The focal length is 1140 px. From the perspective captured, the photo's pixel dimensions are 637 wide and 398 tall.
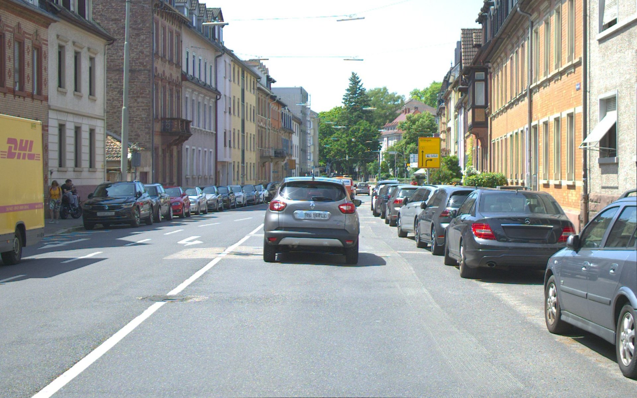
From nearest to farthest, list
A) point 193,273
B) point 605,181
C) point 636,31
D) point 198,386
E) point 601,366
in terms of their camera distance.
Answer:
1. point 198,386
2. point 601,366
3. point 193,273
4. point 636,31
5. point 605,181

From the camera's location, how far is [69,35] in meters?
46.2

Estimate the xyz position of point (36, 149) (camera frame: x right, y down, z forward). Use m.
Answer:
(-5.22, -0.85, 21.21)

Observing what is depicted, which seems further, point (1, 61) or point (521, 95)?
point (521, 95)

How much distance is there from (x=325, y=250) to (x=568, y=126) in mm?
15851

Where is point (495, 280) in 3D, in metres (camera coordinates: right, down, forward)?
(2.73, 1.30, 17.35)

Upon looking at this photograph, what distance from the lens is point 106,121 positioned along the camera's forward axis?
171 feet

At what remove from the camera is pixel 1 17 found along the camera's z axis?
3835 cm

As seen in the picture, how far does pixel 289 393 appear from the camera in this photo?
812 cm

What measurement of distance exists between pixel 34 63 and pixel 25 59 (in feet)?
2.16

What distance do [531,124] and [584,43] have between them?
1159cm

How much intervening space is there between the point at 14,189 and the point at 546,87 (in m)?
23.3

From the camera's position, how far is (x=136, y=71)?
185 feet

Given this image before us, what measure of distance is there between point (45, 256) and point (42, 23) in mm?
22358

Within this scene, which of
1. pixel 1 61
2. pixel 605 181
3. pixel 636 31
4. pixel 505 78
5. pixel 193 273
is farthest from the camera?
pixel 505 78

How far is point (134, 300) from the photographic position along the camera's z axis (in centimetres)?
1377

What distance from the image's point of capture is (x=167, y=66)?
215ft

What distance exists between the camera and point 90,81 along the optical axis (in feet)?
163

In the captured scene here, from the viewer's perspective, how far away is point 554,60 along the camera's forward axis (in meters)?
36.8

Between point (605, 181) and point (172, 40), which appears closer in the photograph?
point (605, 181)

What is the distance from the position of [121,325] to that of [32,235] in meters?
10.0

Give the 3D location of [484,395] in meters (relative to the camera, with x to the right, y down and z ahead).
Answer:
(1.20, 1.43, 8.15)

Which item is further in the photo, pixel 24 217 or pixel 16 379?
pixel 24 217
